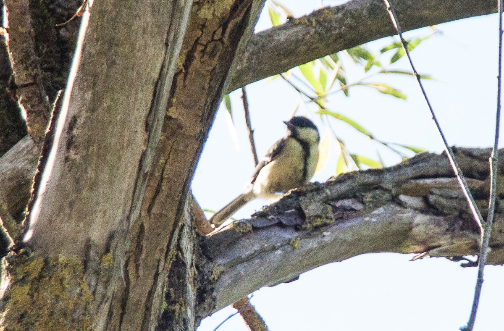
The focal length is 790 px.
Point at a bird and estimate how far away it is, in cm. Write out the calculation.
Pixel: (280, 167)
Edge pixels: (216, 227), (317, 130)
Apparent size = √((317 - 216)² + (227 - 130)²) = 140 px
Actual size ≈ 14.2 cm
Depth = focal length · actual size / apparent size = 790 · 14.2 / 140 = 80.1 cm
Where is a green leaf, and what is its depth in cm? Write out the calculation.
Pixel: (346, 121)
Edge pixels: (320, 109), (374, 137)
Apparent size = √((374 - 320)² + (137 - 109)²) = 61 px
Actual size ≈ 4.9 cm
Depth = focal length · actual size / apparent size = 790 · 4.9 / 61 = 63.5 cm
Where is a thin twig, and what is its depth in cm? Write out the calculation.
Pixel: (249, 125)
Edge pixels: (242, 87), (256, 164)
Apparent size = √((256 - 242)² + (164 - 87)²) = 78 px
Actual size ≈ 6.3 cm
Depth = focal length · actual size / apparent size = 790 · 6.3 / 78 = 63.8 cm
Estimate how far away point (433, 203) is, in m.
0.560
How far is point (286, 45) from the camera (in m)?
0.560
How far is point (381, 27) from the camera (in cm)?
57.4
